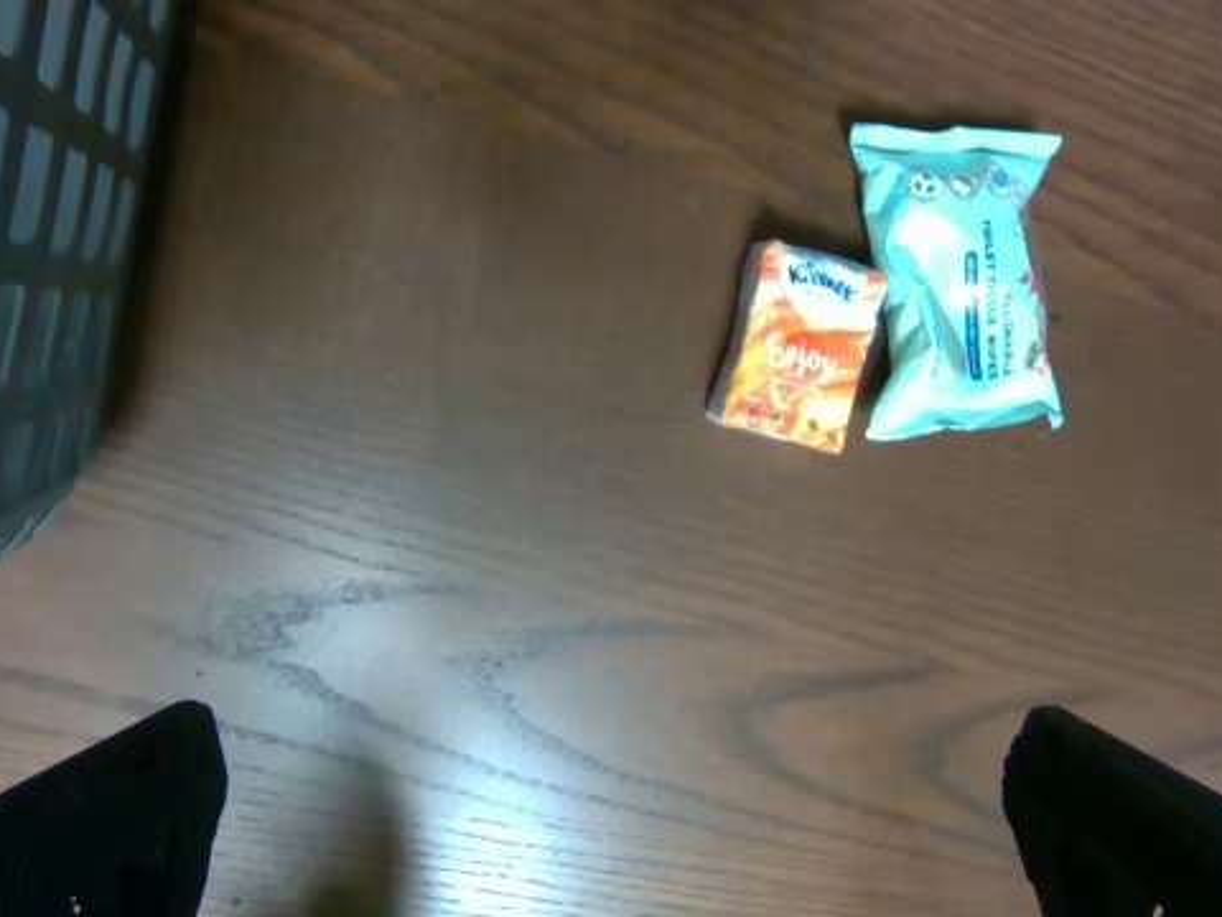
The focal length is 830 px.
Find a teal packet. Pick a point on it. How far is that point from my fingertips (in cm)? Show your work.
Where the fingertips would meet: at (602, 753), depth: about 9.5 cm
Teal packet: at (950, 179), depth: about 31.0 cm
Ahead = object depth - fingertip depth = 31.0 - 9.5 = 21.5 cm
Right of the fingertips: about 12.9 cm
Down from the fingertips: about -14.0 cm
Distance = sqrt(ahead^2 + right^2 + down^2) = sqrt(21.5^2 + 12.9^2 + (-14.0)^2) = 28.7 cm
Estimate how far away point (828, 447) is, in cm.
32.5
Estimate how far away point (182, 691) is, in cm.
32.2
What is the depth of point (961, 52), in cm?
33.9
